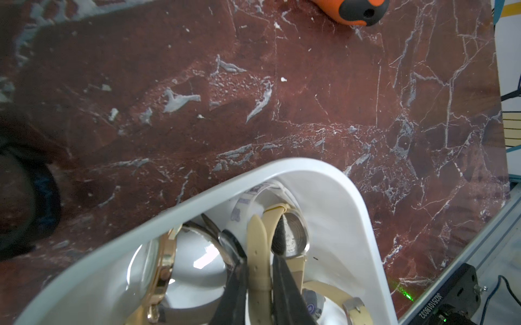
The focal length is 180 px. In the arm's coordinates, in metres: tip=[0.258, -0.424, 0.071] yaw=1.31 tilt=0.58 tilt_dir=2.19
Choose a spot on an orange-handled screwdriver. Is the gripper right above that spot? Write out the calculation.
Orange-handled screwdriver: pixel (358, 11)
Spot straight below the gripper: (260, 264)
Offset right in the picture ≈ 0.100 m
Offset up in the picture ≈ 0.165 m
Picture right, in the arm's axes = (cos(yaw), sin(yaw)) = (cos(1.31), sin(1.31)) = (0.258, 0.966)
Picture up, in the arm's axes = (-sin(yaw), cos(yaw)) = (-0.966, 0.258)
Move = offset right × picture right + offset up × picture up = 0.100 × (0.258, 0.966) + 0.165 × (-0.966, 0.258) = (-0.134, 0.139) m
Target = tip + move = (0.258, -0.424) + (-0.134, 0.139) = (0.124, -0.285) m
Distance to move = √((-0.134)² + 0.139²) = 0.193 m
Lined up (within 0.02 m)? 0.193 ≥ 0.02, so no
